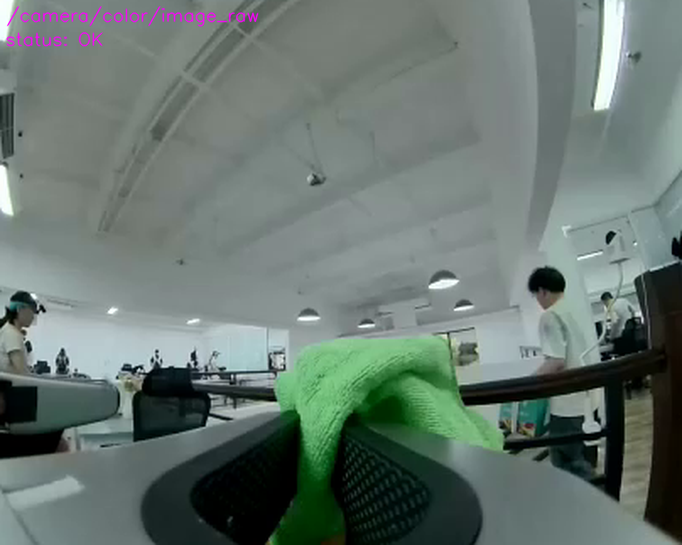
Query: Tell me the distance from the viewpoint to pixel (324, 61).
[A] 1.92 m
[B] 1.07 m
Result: A
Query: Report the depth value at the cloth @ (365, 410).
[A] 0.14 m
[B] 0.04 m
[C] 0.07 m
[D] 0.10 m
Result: D
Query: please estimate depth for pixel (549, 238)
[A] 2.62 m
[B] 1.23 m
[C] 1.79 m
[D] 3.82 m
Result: A
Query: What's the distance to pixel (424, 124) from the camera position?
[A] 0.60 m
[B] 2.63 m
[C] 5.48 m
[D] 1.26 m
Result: B
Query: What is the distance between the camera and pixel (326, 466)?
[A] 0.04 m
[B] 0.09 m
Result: B
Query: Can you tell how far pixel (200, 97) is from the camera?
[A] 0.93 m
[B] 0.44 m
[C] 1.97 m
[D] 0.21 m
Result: C
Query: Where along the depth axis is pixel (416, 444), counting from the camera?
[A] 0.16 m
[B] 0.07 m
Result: B
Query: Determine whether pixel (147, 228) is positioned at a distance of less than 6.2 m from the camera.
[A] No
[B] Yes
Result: B
